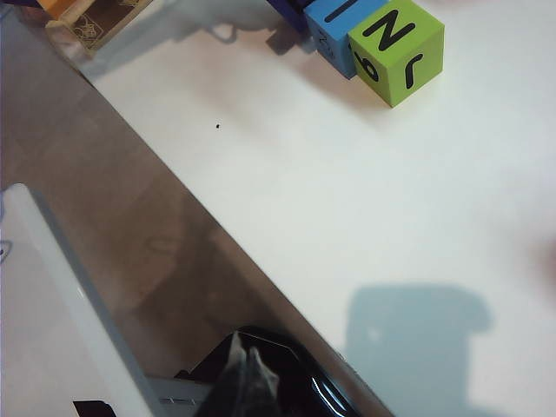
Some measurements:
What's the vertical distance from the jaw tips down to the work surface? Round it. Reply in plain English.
I'd estimate 19 cm.

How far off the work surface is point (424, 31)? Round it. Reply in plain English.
Its height is 5 cm.

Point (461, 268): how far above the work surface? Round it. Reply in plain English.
Its height is 0 cm.

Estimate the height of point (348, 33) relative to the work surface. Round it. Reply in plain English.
It's 5 cm up.

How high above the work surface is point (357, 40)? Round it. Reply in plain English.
It's 5 cm up.

